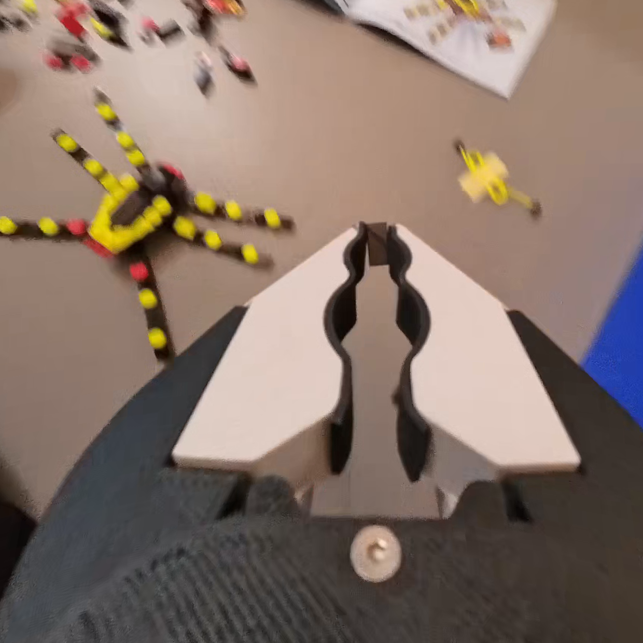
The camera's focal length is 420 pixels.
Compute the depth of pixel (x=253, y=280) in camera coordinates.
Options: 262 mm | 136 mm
262 mm
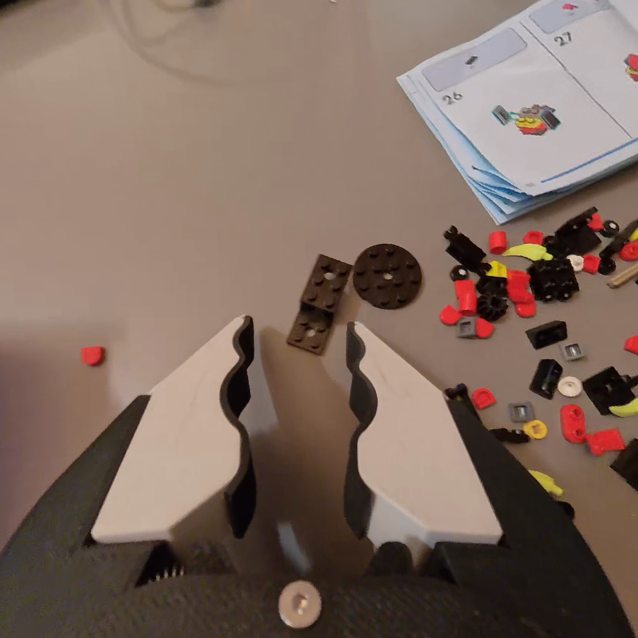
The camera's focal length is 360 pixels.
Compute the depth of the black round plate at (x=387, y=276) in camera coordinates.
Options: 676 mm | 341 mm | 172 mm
172 mm
